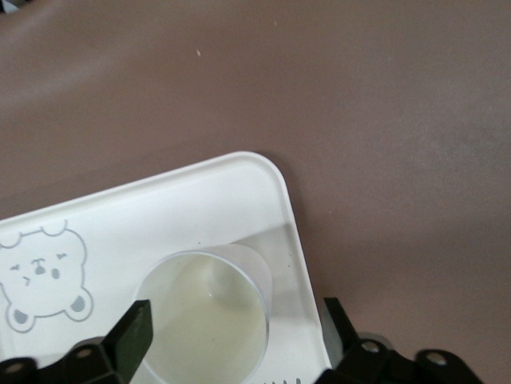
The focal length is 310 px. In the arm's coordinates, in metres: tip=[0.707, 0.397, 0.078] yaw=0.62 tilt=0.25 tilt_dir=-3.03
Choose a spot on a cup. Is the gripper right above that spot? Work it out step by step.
Cup: pixel (208, 294)
Where the gripper would land: (260, 275)
Offset right in the image ≈ -0.044 m
Offset up in the image ≈ -0.018 m
Image right, in the arm's axes = (cos(yaw), sin(yaw)) = (cos(0.62), sin(0.62)) = (0.814, 0.581)
Image up, in the arm's axes = (-sin(yaw), cos(yaw)) = (-0.581, 0.814)
Move = offset right × image right + offset up × image up = -0.044 × (0.814, 0.581) + (-0.018) × (-0.581, 0.814) = (-0.025, -0.040) m
New position = tip + move = (0.707, 0.397) + (-0.025, -0.040) = (0.682, 0.357) m
Length of the move = √((-0.025)² + (-0.040)²) = 0.047 m
Lined up (within 0.02 m)? 0.047 ≥ 0.02, so no
